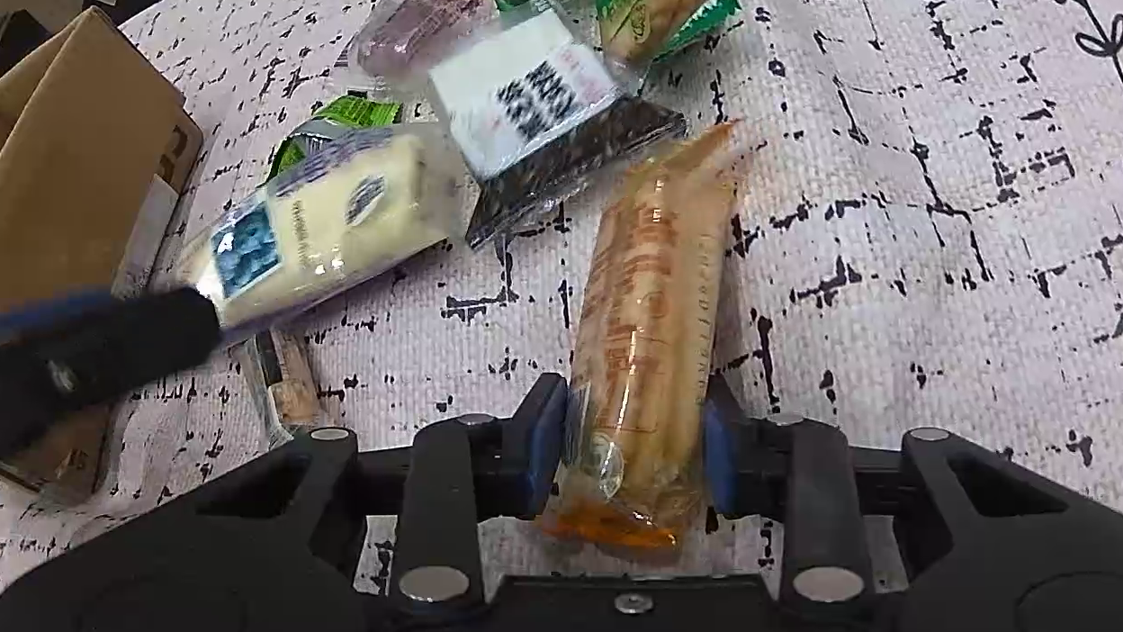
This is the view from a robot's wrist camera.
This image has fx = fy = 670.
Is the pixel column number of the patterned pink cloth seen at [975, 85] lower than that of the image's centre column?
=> no
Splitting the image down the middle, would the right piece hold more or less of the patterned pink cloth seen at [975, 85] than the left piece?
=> more
